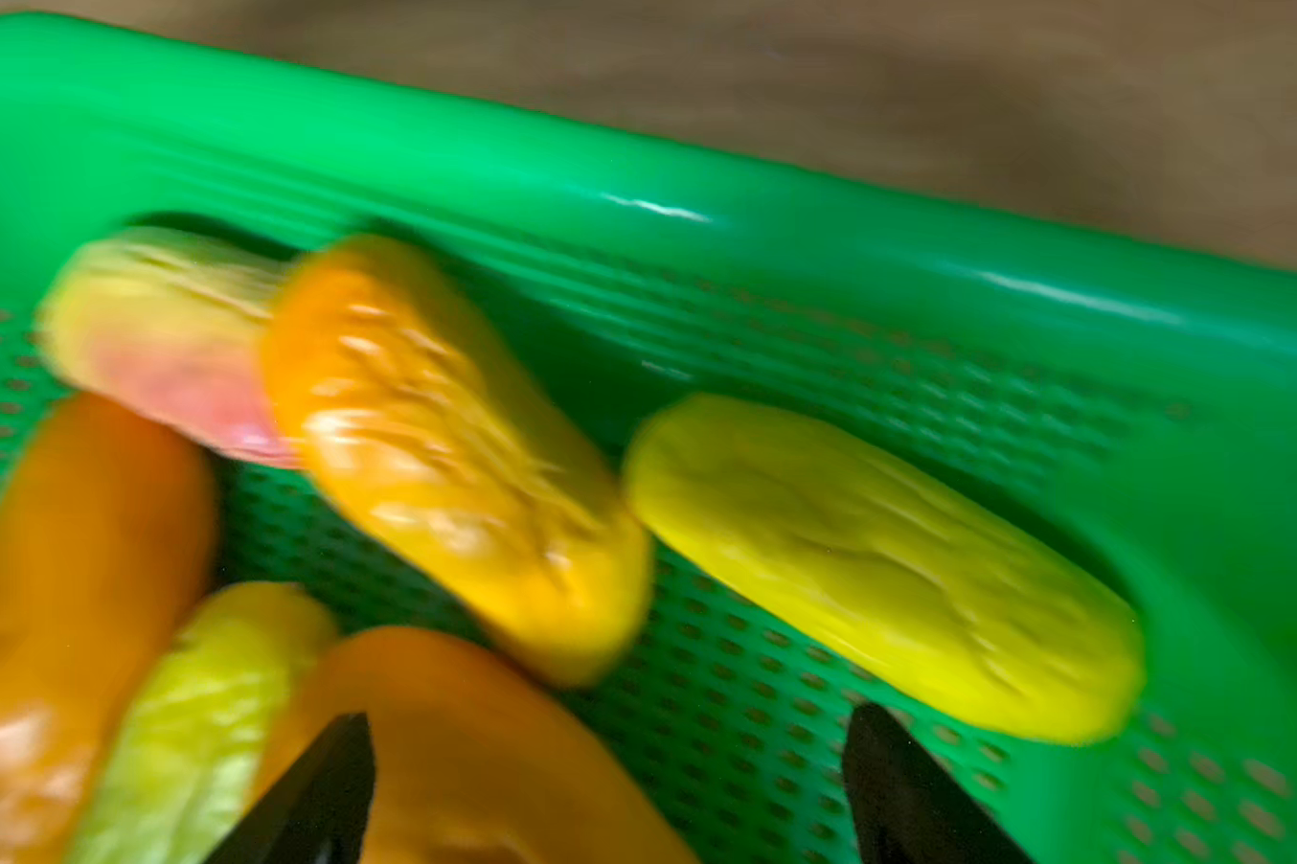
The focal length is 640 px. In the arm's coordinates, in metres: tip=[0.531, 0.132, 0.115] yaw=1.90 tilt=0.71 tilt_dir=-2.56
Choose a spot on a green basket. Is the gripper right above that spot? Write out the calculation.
Green basket: pixel (1235, 428)
Spot straight below the gripper: (663, 643)
Offset right in the picture ≈ 0.107 m
Offset up in the picture ≈ 0.046 m
Picture right, in the arm's axes = (cos(yaw), sin(yaw)) = (cos(1.90), sin(1.90)) = (-0.323, 0.946)
Picture up, in the arm's axes = (-sin(yaw), cos(yaw)) = (-0.946, -0.323)
Move = offset right × picture right + offset up × picture up = 0.107 × (-0.323, 0.946) + 0.046 × (-0.946, -0.323) = (-0.078, 0.086) m
Goal = tip + move = (0.531, 0.132) + (-0.078, 0.086) = (0.453, 0.218) m
Length of the move = √((-0.078)² + 0.086²) = 0.116 m
Lined up (within 0.02 m)? 0.116 ≥ 0.02, so no
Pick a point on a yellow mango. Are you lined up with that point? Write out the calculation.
Yellow mango: pixel (820, 524)
Spot straight below the gripper: (663, 643)
Offset right in the picture ≈ 0.039 m
Offset up in the picture ≈ 0.031 m
Picture right, in the arm's axes = (cos(yaw), sin(yaw)) = (cos(1.90), sin(1.90)) = (-0.323, 0.946)
Picture up, in the arm's axes = (-sin(yaw), cos(yaw)) = (-0.946, -0.323)
Move = offset right × picture right + offset up × picture up = 0.039 × (-0.323, 0.946) + 0.031 × (-0.946, -0.323) = (-0.042, 0.027) m
Goal = tip + move = (0.531, 0.132) + (-0.042, 0.027) = (0.489, 0.159) m
Length of the move = √((-0.042)² + 0.027²) = 0.050 m
Lined up (within 0.02 m)? 0.050 ≥ 0.02, so no
